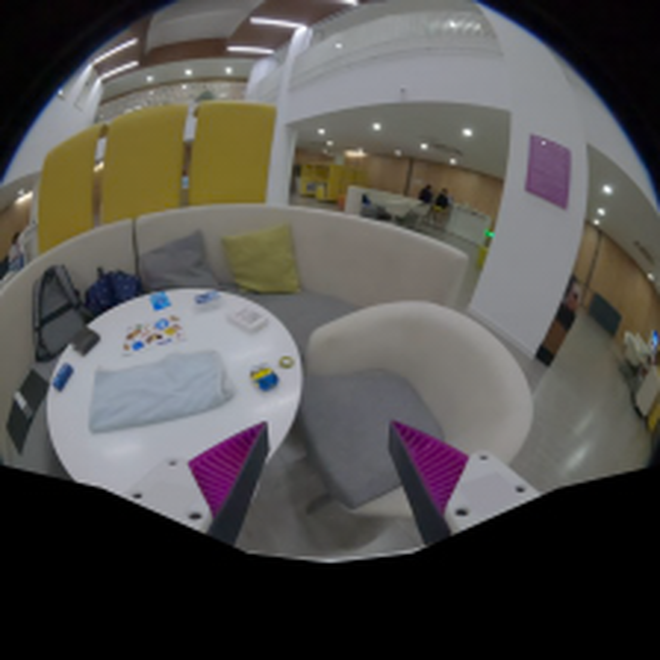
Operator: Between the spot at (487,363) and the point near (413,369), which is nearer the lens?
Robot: The spot at (487,363).
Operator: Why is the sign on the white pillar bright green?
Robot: The sign on the pillar is purple, not green.
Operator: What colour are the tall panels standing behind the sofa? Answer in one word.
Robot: Yellow
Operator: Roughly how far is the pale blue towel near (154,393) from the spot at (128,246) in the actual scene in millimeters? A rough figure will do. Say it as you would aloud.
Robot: One thousand two hundred twenty millimetres.
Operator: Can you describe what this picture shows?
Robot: A gripper with purple pads faces a round white table holding a folded cloth and small items, with a curved sofa, cushions and a chair around it in a large indoor lounge.
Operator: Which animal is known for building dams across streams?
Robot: The beaver
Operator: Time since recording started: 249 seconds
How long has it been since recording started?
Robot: 249 seconds
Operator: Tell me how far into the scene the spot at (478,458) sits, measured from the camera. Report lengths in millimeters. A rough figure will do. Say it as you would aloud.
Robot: Ninety-four millimetres.
